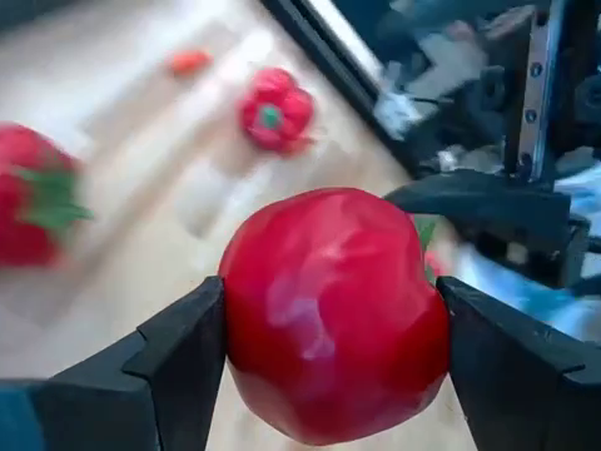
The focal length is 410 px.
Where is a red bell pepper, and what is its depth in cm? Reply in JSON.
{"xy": [276, 107], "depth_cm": 36.0}
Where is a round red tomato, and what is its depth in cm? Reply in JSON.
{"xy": [337, 313], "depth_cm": 8.6}
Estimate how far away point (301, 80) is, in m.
0.49
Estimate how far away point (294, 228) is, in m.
0.10
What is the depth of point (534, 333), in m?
0.07
